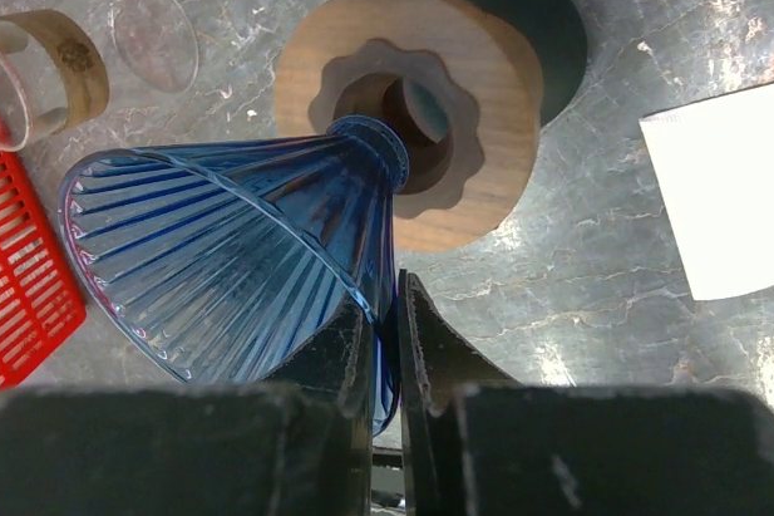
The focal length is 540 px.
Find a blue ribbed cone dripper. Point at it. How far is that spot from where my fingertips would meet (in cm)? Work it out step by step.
Where the fingertips would meet: pixel (386, 282), depth ~ 14.9 cm
Blue ribbed cone dripper: pixel (228, 235), depth ~ 16.7 cm
Forward = object depth - fingertip depth = 16.7 - 14.9 = 1.8 cm
Right of the fingertips ~ -4.9 cm
Down from the fingertips ~ -1.2 cm
Total distance = sqrt(forward**2 + right**2 + down**2) = sqrt(1.8**2 + (-4.9)**2 + (-1.2)**2) = 5.4 cm
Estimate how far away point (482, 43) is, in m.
0.164
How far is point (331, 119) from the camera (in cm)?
19.8
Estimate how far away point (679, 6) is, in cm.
26.2
